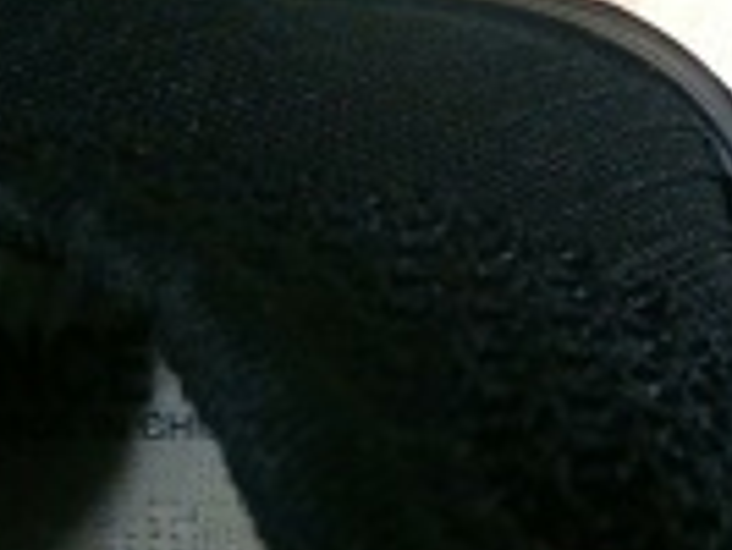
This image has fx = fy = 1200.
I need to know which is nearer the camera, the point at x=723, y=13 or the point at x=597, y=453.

The point at x=597, y=453

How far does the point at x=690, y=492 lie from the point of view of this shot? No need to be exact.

About 7 cm

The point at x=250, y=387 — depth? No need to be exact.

About 7 cm

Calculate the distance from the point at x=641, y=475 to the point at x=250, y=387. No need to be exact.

About 2 cm

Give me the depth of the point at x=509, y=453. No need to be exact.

About 7 cm

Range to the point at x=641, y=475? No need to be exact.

About 7 cm

